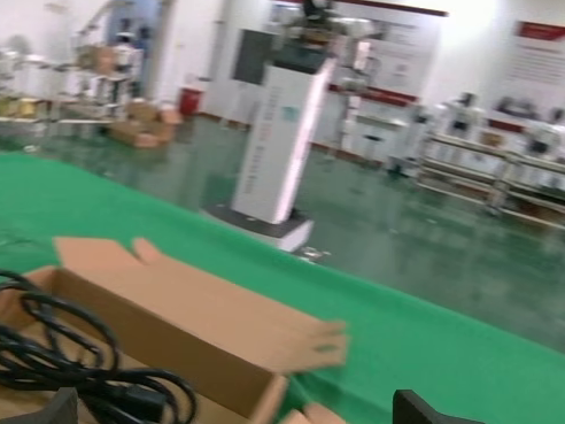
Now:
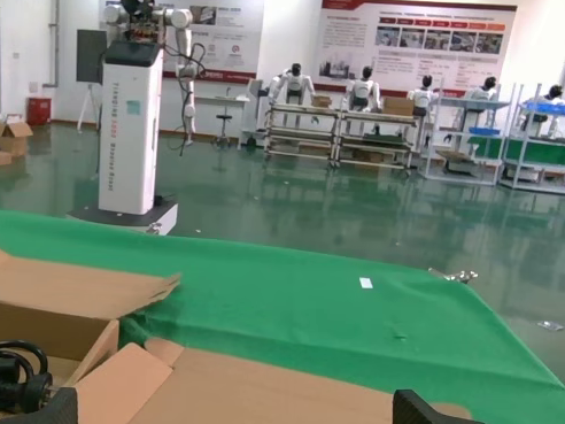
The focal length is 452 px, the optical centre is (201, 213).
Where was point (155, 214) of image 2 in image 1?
[287, 226]
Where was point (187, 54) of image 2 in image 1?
[356, 67]
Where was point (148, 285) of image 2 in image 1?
[304, 327]
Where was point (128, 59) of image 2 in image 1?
[294, 64]
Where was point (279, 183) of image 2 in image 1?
[420, 219]
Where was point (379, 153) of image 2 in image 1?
[552, 210]
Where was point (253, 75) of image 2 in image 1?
[414, 98]
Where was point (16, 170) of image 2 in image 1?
[158, 154]
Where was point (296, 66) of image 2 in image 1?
[469, 96]
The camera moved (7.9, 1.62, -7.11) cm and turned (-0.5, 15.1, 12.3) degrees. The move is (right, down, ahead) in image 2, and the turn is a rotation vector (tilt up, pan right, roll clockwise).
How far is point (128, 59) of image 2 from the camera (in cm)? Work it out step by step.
In image 1: (294, 64)
Lens distortion: small
With the camera's turn undone = (294, 64) rotated by (0.5, -15.1, -12.3) degrees = (141, 58)
Disparity in x = 141 - 128 = 13 px
Pixels from centre = 141 - 201 = -60 px
Depth = (focal length · move right - pixels from centre · move ahead) / disparity = (452 · 7.9 - (-60) · (-7.11)) / 13 = (3570.8 - 426.6) / 13 = 3144.2 / 13 = 241.9 cm
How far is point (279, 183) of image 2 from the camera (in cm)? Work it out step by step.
In image 1: (420, 219)
Lens distortion: small
With the camera's turn undone = (420, 219) rotated by (0.5, -15.1, -12.3) degrees = (284, 184)
Disparity in x = 284 - 279 = 5 px, too small to triangulate
Depth ≈ 481.1 cm
